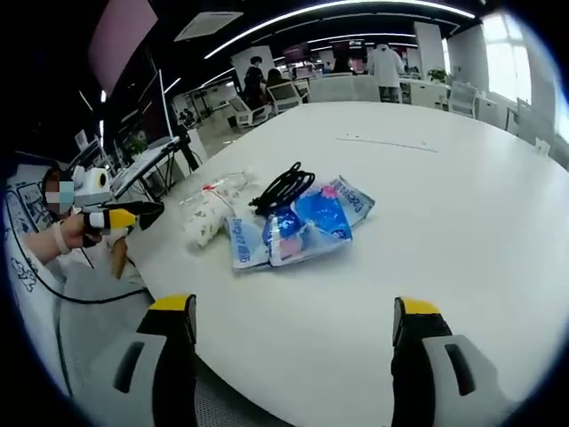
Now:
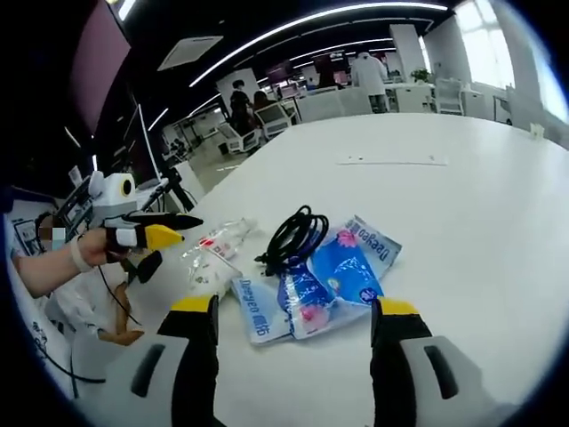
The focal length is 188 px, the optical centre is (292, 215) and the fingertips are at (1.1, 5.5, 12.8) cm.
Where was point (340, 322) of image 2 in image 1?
[312, 253]
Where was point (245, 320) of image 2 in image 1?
[231, 250]
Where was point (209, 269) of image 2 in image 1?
[208, 205]
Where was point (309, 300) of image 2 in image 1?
[288, 235]
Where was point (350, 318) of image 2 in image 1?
[321, 251]
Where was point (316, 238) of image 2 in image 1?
[301, 187]
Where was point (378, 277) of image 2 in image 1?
[350, 224]
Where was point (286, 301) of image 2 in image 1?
[269, 236]
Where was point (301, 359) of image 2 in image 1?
[276, 284]
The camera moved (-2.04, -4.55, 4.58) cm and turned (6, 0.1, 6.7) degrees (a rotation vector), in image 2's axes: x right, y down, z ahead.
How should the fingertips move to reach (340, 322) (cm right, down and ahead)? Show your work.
Same point in image 1: (312, 253)
Lens distortion: too large to triangulate
Estimated depth ≈ 16.7 cm
Right of the camera ≈ 5.0 cm
Down from the camera ≈ 11.0 cm
Offset = (right, down, depth) - fingertips = (5.0, 11.0, 16.7) - (1.1, 5.5, 12.8) = (3.9, 5.5, 3.9) cm
Between the fingers? no
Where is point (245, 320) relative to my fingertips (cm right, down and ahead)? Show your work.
Same point in image 1: (231, 250)
Lens distortion: too large to triangulate
Estimated depth ≈ 20.0 cm
Right of the camera ≈ -5.8 cm
Down from the camera ≈ 12.9 cm
Offset = (right, down, depth) - fingertips = (-5.8, 12.9, 20.0) - (1.1, 5.5, 12.8) = (-6.9, 7.4, 7.2) cm
Between the fingers? no
